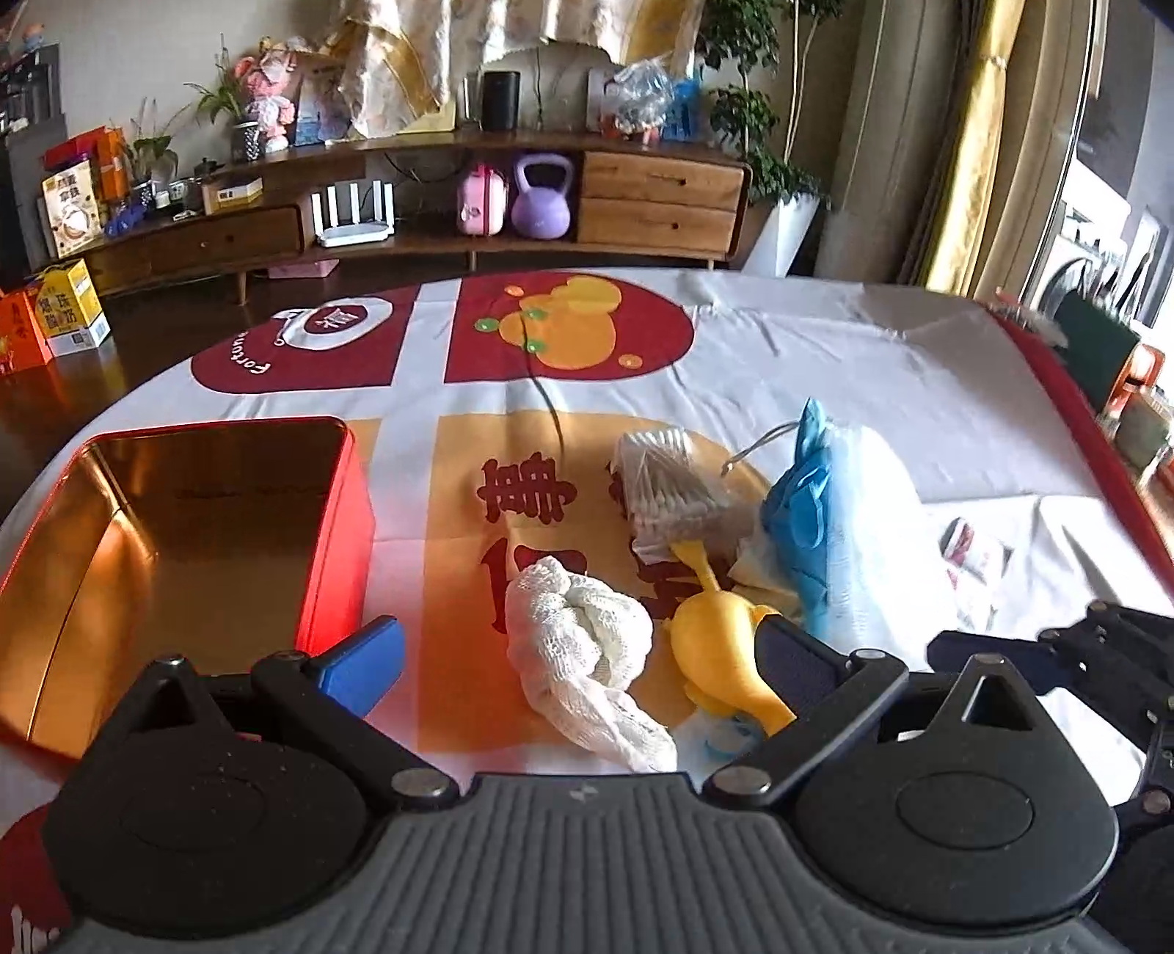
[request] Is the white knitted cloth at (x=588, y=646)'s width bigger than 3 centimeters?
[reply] yes
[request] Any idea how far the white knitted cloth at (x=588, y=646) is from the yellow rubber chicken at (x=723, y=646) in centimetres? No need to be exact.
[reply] 6 centimeters
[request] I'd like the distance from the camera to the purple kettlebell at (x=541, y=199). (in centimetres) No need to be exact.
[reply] 148 centimeters
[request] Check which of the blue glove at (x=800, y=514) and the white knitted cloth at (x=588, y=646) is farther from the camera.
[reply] the blue glove
